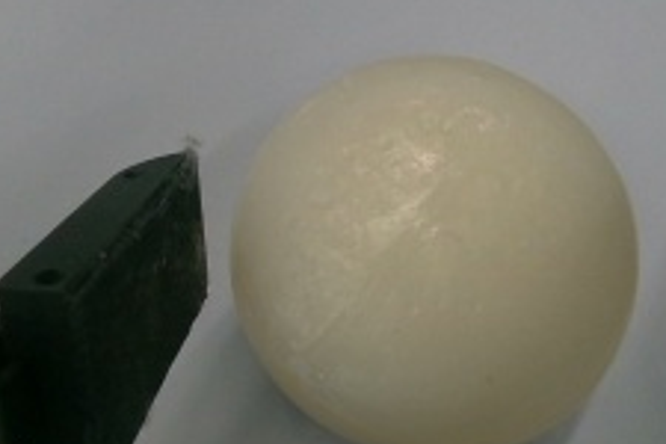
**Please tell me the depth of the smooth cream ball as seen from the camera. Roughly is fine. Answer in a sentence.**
The estimated depth of the smooth cream ball from the camera is 9 centimetres.

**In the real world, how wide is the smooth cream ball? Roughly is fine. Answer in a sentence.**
The true width of the smooth cream ball is 6 centimetres.

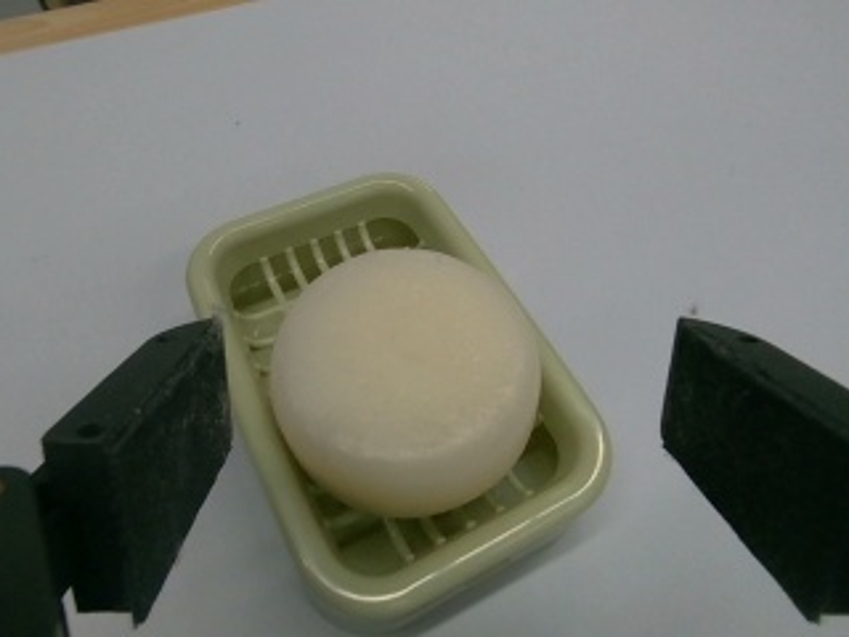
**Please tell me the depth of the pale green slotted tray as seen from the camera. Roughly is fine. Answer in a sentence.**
The estimated depth of the pale green slotted tray from the camera is 13 centimetres.

